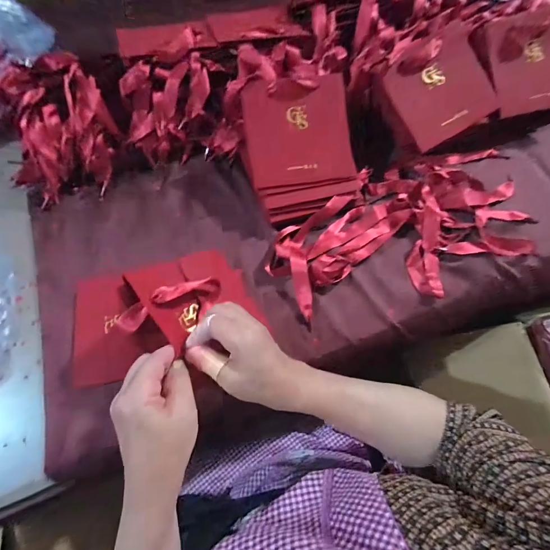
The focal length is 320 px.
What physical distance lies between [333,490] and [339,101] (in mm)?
466

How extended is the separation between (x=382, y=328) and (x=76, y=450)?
39.3cm

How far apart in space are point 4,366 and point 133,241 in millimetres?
218

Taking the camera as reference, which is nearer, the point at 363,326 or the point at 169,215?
the point at 363,326

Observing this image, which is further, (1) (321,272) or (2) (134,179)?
(2) (134,179)

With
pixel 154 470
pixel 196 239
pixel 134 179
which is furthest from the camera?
pixel 134 179

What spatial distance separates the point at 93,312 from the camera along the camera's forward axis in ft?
1.353

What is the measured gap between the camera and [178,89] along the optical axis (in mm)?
457

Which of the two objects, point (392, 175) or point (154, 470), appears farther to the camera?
point (392, 175)

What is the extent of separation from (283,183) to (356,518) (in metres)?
0.375

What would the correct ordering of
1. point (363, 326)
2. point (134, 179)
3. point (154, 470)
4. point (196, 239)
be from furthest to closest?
point (134, 179) > point (196, 239) > point (363, 326) > point (154, 470)

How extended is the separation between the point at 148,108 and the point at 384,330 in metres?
0.458

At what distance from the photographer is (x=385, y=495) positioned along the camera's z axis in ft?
0.853

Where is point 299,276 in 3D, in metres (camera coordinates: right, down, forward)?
(0.032, 0.003, 0.412)

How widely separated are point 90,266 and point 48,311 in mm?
74

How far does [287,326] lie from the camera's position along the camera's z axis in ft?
1.346

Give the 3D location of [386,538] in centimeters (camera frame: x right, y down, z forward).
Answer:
(7.9, 18.6, 22.2)

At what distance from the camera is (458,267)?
43.1cm

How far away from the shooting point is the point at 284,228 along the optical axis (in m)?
0.459

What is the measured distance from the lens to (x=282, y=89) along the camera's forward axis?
16.81 inches

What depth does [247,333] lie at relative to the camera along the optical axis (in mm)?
298

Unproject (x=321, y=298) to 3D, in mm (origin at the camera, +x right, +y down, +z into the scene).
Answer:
(61, 32, 419)

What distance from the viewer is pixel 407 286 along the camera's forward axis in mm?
419
